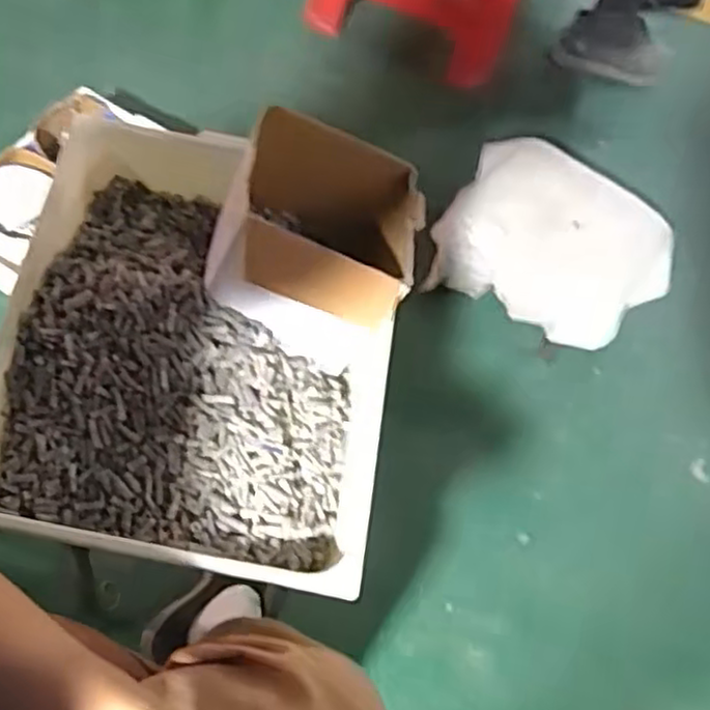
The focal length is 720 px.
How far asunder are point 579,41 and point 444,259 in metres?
0.592

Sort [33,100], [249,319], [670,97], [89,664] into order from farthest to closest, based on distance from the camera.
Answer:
[670,97]
[33,100]
[249,319]
[89,664]

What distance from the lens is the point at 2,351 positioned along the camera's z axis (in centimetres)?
50.6

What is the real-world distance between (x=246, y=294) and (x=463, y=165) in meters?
0.997

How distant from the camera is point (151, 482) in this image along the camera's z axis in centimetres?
50.9

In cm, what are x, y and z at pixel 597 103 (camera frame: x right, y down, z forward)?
(42.1, -43.4, 148.3)

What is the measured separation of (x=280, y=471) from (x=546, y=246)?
0.785 metres

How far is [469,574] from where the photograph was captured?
1.028 meters

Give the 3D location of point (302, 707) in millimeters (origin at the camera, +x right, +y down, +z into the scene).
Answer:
(-30, 202, 385)

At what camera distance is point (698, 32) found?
159.7 centimetres

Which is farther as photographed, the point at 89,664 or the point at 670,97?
the point at 670,97

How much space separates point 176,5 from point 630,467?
116.7cm

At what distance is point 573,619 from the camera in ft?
3.319

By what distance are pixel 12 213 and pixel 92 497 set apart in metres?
0.663

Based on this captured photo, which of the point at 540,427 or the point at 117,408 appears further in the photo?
the point at 540,427

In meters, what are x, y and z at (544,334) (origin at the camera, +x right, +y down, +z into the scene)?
(0.279, -0.018, 1.178)

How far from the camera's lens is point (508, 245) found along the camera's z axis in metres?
1.201

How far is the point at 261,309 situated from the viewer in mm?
556

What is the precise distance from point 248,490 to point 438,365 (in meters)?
0.723

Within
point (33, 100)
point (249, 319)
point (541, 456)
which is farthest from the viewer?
point (33, 100)

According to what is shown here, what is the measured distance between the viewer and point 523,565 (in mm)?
1043

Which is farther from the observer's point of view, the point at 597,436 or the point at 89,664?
the point at 597,436

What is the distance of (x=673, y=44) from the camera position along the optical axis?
1567 millimetres
